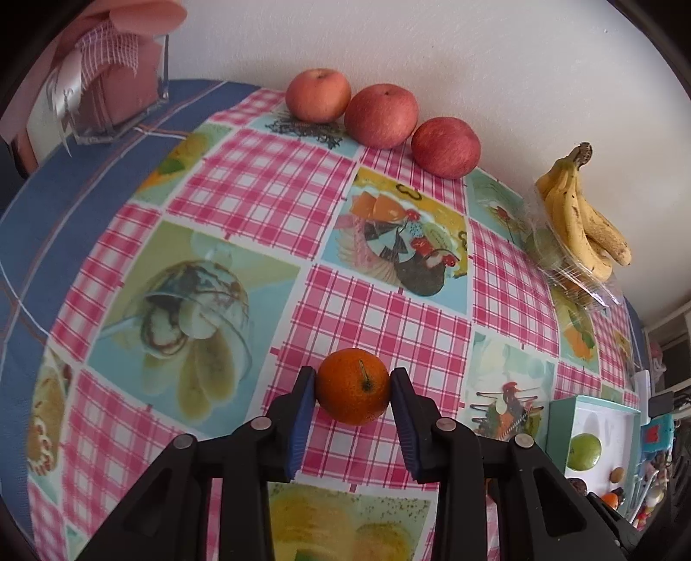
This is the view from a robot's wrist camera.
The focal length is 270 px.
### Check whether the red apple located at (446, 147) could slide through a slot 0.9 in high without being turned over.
no

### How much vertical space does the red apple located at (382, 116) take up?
2.2 in

